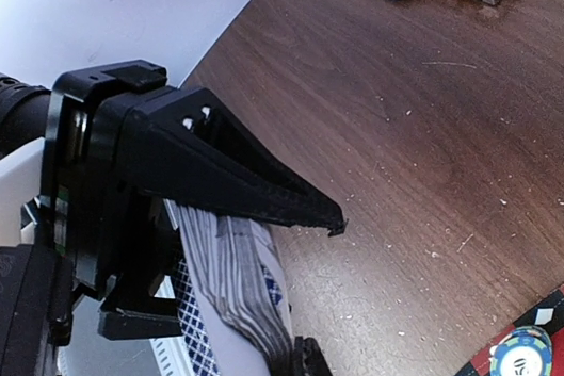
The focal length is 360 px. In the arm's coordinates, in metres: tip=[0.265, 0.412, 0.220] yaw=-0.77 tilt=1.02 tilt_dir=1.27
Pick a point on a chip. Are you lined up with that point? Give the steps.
Chip: pixel (520, 369)
Going straight down, the gripper lands at: (279, 353)
Gap right in the picture ≈ 0.062 m
Gap up in the picture ≈ -0.038 m
Picture right, in the arm's axes = (cos(yaw), sin(yaw)) = (cos(-0.77), sin(-0.77)) = (0.718, -0.696)
Picture up, in the arm's axes = (-sin(yaw), cos(yaw)) = (0.696, 0.718)
Move = gap right × picture right + gap up × picture up = 0.062 × (0.718, -0.696) + (-0.038) × (0.696, 0.718) = (0.018, -0.070) m
New position = tip + move = (0.265, 0.412) + (0.018, -0.070) = (0.283, 0.342) m
Length of the move = √(0.018² + (-0.070)²) = 0.072 m
Lined up (within 0.02 m)? 0.072 ≥ 0.02, so no
